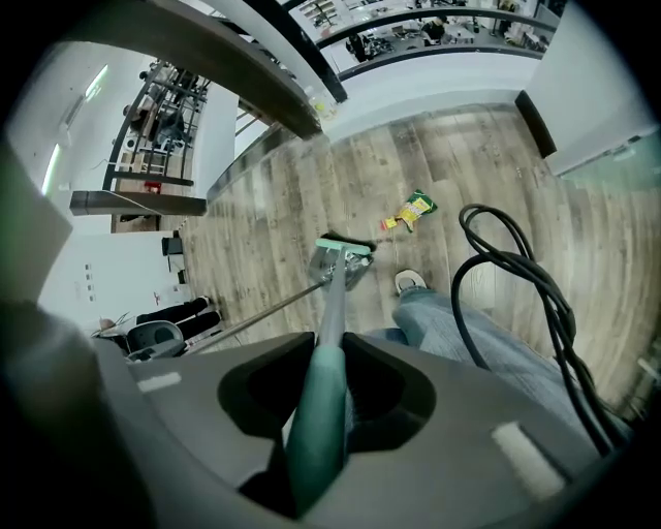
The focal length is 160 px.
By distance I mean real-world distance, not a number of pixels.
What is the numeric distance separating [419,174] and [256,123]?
10.908ft

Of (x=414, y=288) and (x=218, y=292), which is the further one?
(x=218, y=292)

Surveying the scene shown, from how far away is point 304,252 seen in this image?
888 millimetres

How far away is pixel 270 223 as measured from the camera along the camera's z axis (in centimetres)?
98.7

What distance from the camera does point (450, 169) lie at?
0.515 metres

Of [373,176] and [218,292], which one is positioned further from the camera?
[218,292]

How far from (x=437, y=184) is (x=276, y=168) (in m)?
0.933

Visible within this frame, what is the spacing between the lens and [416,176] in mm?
585

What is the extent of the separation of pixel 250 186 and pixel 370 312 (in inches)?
46.74

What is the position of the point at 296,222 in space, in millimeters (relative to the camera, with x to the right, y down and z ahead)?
(-198, -219, 887)

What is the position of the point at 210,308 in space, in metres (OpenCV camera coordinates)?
(-1.532, 0.612, 1.655)

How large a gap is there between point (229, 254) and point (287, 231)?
72.9cm

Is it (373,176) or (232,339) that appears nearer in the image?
(373,176)

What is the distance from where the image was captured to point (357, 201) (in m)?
0.716

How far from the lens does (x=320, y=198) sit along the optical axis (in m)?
0.802

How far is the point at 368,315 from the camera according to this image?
76.1 centimetres

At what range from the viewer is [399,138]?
1.925 ft
